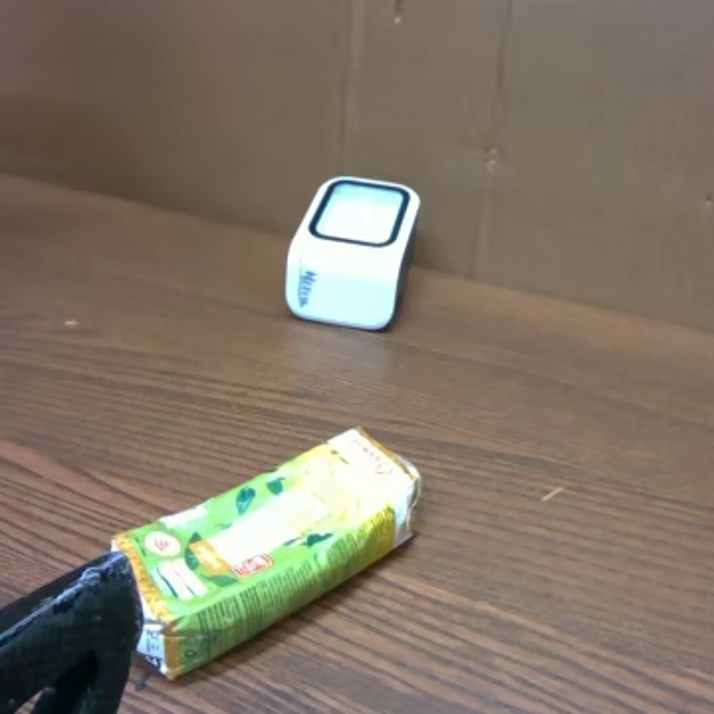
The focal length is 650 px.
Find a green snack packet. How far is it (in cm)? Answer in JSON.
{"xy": [238, 558], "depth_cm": 26.7}
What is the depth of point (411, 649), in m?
0.28
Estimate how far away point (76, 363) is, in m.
0.43
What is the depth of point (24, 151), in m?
0.76
